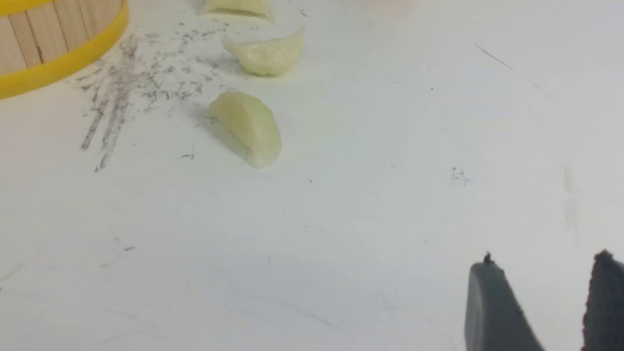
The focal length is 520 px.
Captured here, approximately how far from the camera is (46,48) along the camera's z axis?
0.350 metres

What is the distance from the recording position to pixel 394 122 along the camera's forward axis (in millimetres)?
355

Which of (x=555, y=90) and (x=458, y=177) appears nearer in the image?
(x=458, y=177)

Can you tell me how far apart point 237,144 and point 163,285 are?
107mm

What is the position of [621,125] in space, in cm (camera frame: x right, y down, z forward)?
(22.2, -3.6, 36.8)

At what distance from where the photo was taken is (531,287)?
26.2 cm

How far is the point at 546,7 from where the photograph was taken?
1.642ft

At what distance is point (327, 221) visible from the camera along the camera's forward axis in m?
0.288

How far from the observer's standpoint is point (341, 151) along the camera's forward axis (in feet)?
1.085

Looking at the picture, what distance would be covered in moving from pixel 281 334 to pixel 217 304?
34mm

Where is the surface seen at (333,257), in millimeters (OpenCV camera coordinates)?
(11, 42, 271)

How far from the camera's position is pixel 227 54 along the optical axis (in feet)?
1.323

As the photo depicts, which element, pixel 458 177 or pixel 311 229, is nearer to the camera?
pixel 311 229

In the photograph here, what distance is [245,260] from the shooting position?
10.50 inches

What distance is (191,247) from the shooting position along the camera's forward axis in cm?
27.1

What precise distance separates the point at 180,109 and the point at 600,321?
0.977 ft

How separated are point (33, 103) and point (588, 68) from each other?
1.359 ft

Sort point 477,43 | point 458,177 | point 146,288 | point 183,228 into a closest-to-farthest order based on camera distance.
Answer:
1. point 146,288
2. point 183,228
3. point 458,177
4. point 477,43

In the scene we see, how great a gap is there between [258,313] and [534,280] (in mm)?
141

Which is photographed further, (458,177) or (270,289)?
(458,177)

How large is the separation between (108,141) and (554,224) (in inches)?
10.55

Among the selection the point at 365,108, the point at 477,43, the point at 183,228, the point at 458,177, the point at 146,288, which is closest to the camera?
the point at 146,288

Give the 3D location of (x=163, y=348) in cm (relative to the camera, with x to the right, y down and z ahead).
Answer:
(-6.4, 7.5, 23.1)
